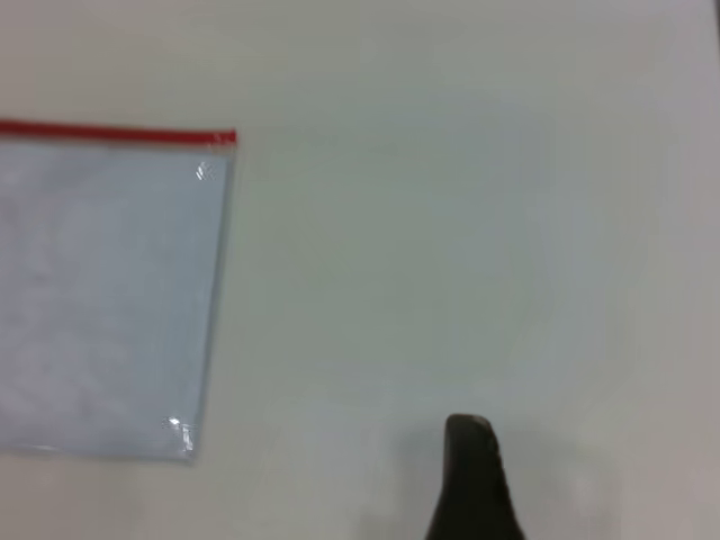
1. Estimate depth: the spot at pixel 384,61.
52 cm
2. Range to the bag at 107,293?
47 cm
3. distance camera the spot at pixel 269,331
46 cm
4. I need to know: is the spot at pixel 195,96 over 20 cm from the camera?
Yes
